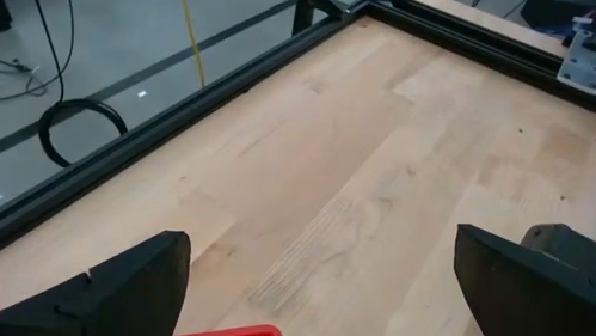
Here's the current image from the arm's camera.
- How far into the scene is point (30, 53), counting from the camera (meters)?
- ~1.84 meters.
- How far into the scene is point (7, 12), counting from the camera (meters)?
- ~1.97 meters.
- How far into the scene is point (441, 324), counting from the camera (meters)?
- ~0.28 meters.
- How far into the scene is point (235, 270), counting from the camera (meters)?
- ~0.29 meters.
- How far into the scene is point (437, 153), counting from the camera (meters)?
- ~0.40 meters.
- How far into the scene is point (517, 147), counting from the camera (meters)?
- ~0.43 meters.
